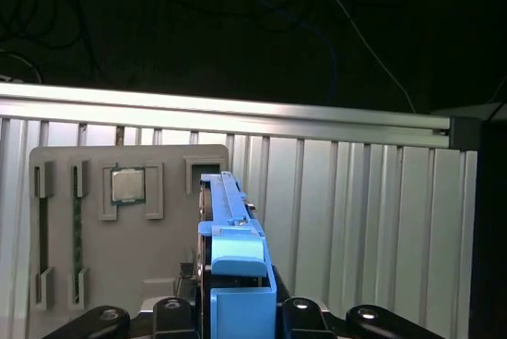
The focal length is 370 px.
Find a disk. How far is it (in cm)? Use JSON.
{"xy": [223, 200], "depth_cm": 17.3}
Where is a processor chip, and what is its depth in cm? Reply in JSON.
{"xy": [127, 185], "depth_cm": 37.7}
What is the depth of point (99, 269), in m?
0.38
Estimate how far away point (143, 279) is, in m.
0.38
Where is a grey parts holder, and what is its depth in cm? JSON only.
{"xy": [84, 235], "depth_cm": 37.7}
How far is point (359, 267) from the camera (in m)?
0.42
